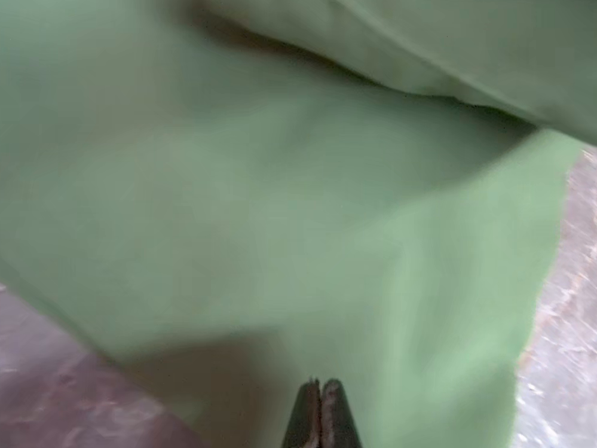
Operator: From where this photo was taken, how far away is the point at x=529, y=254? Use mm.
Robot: 166 mm
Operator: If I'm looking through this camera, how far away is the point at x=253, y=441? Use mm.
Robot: 126 mm
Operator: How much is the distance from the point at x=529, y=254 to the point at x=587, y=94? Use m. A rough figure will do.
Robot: 0.11 m
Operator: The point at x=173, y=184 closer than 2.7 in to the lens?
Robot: no
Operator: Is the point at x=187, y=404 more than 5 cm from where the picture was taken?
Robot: yes
